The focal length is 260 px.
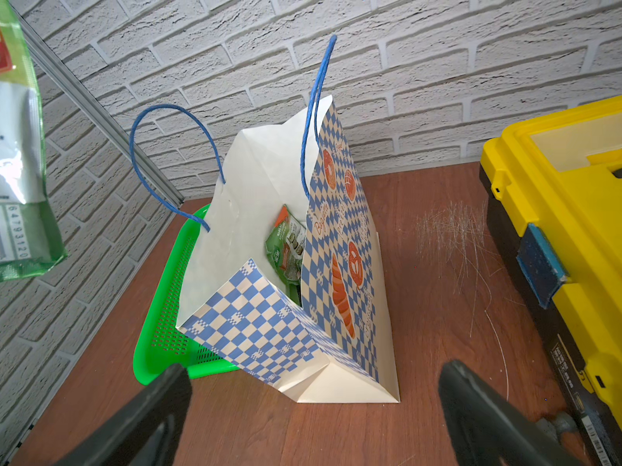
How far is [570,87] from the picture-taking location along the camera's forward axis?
0.44m

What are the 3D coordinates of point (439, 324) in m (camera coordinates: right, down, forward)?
(0.191, 0.126, 0.383)

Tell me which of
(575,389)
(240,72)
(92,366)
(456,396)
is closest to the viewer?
(456,396)

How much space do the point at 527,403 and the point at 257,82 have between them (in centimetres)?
67.9

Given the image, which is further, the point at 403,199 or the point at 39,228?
the point at 403,199

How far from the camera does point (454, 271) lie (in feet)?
1.38

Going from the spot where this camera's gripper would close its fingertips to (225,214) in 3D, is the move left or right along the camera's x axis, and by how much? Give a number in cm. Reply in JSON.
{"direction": "left", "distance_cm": 10.8}

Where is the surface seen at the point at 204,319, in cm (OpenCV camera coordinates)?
(-8.6, 6.6, 21.7)

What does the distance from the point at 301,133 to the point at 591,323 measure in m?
0.35

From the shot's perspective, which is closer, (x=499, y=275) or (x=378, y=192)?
(x=499, y=275)

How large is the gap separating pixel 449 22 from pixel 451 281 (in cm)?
39.9

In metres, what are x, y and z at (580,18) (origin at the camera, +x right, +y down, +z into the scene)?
(0.410, -0.302, 0.380)

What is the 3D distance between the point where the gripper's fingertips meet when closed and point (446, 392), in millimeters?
45

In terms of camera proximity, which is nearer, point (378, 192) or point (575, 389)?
point (575, 389)

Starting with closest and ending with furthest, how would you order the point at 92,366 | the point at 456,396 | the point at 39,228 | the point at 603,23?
the point at 456,396
the point at 39,228
the point at 603,23
the point at 92,366

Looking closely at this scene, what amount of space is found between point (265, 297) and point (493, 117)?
0.56m

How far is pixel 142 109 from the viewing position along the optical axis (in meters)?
0.72

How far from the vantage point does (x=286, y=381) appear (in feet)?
1.09

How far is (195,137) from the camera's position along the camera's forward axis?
75.1cm

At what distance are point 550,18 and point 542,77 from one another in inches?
3.35

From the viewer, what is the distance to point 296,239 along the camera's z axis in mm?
441

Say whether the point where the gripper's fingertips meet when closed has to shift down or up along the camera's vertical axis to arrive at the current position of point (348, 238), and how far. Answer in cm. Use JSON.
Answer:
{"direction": "up", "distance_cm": 4.4}

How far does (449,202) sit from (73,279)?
3.044 ft

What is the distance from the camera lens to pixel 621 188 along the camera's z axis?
0.23m

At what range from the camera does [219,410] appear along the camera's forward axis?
0.43m

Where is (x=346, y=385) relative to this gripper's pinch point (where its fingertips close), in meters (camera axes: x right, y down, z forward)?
(0.043, 0.134, 0.244)

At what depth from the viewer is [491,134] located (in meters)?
0.53
